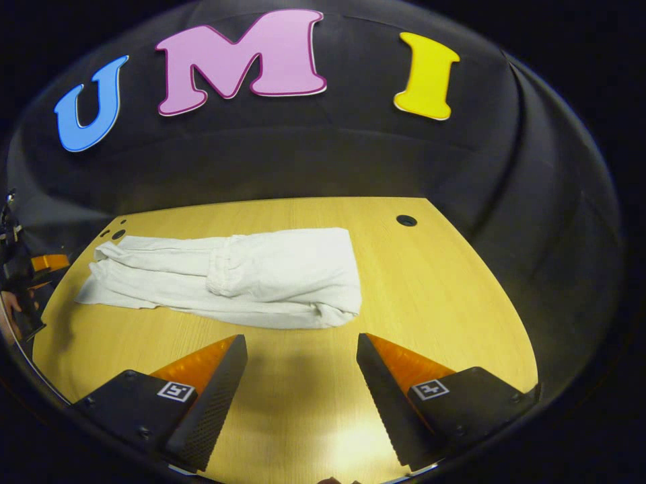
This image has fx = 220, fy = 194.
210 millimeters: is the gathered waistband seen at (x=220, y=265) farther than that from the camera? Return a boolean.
True
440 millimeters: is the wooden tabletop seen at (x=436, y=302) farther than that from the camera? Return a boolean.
False
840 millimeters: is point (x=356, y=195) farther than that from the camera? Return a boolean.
False
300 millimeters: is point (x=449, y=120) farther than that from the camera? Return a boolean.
True
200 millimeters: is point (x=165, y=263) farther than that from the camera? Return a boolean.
True
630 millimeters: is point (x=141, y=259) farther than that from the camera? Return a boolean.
False
